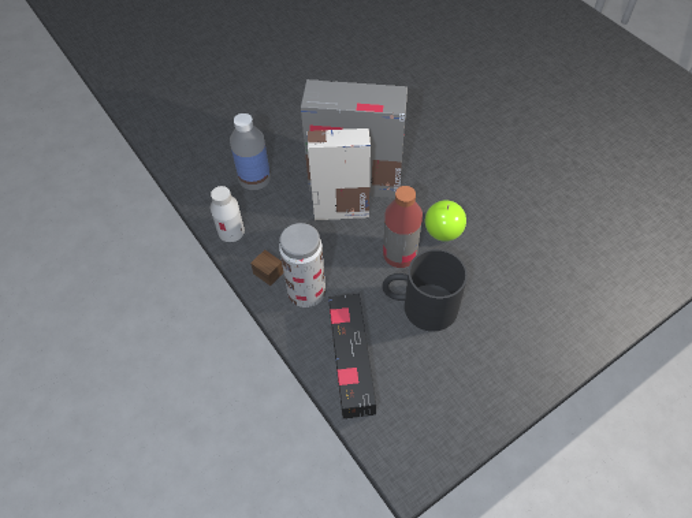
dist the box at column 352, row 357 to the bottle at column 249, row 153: 392 mm.
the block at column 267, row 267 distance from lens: 1011 mm.
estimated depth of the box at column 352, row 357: 912 mm.
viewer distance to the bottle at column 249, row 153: 1067 mm.
